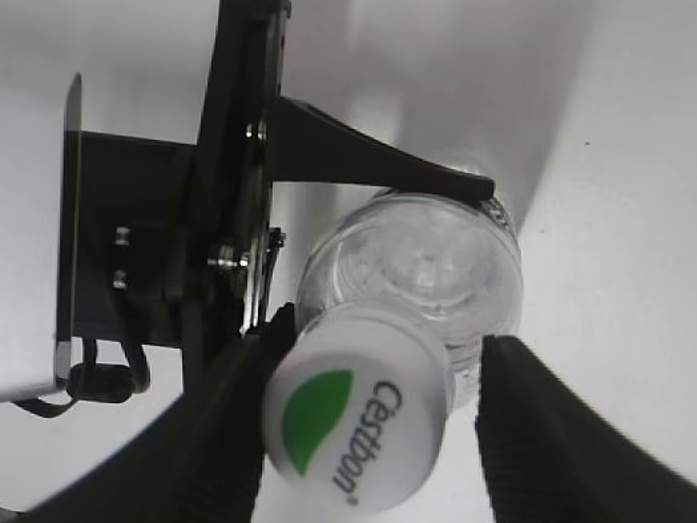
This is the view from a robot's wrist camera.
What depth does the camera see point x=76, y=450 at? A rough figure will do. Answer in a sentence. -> The camera sees point x=76, y=450 at a depth of 0.38 meters.
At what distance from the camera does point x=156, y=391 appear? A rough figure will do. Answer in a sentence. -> In this image, the depth of point x=156, y=391 is roughly 0.35 meters.
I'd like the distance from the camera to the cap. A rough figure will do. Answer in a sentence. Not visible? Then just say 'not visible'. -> The range from the camera to the cap is 0.10 meters.
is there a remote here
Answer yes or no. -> No
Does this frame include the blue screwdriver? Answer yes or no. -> No
